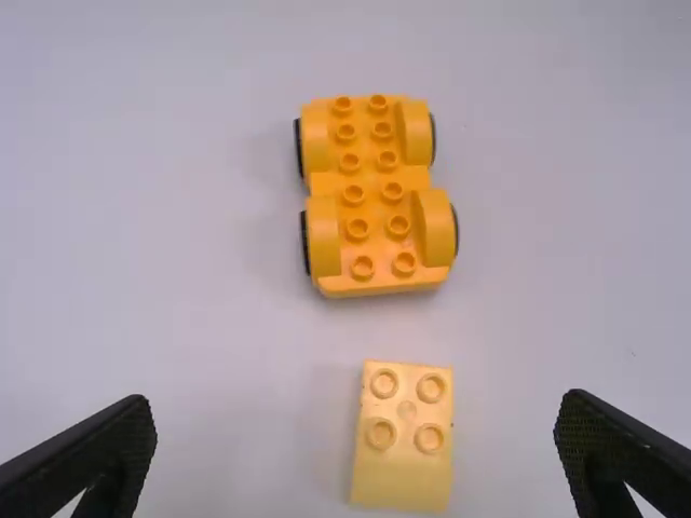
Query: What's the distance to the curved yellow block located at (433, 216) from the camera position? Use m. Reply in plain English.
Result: Depth: 0.156 m.
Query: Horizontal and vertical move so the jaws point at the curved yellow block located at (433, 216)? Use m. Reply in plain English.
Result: Shift it 0.029 m to the right and 0.019 m up.
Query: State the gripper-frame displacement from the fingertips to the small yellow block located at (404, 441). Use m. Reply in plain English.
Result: 0.015 m to the right, 0.038 m down and 0.026 m forward to reach the small yellow block located at (404, 441).
